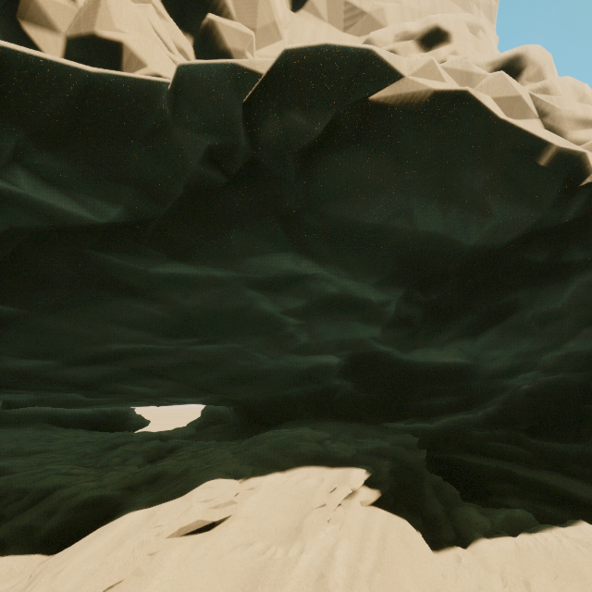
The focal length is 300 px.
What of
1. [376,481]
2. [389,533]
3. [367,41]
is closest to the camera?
[389,533]

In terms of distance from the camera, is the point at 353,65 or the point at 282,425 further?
the point at 282,425

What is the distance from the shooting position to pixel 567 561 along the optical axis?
16.7 feet

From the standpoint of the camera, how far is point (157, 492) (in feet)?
18.1

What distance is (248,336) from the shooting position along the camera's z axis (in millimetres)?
7516

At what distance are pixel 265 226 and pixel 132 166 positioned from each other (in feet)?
6.44

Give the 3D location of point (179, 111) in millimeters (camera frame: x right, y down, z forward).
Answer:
(-1457, -2316, 3715)

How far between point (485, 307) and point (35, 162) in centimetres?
803

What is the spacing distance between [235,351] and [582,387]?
36.0 feet

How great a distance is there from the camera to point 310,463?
5.90m

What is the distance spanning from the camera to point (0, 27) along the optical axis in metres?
8.57

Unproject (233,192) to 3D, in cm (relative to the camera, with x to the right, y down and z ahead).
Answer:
(-88, -145, 417)

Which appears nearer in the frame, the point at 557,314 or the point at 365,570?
the point at 365,570

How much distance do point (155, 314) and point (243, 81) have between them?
14.8 ft

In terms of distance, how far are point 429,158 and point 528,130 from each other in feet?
5.48

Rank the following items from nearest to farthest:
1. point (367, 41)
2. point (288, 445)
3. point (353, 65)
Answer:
point (353, 65)
point (288, 445)
point (367, 41)

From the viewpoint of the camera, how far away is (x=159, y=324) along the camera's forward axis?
6.34 meters

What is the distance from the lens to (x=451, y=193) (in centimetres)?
496

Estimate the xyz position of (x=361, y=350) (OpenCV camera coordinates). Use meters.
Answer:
(2.02, 1.67, 9.16)

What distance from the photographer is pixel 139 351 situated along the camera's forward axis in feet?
23.8

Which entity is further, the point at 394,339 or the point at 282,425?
the point at 282,425

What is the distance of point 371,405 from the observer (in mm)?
10031

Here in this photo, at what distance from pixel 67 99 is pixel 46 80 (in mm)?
217
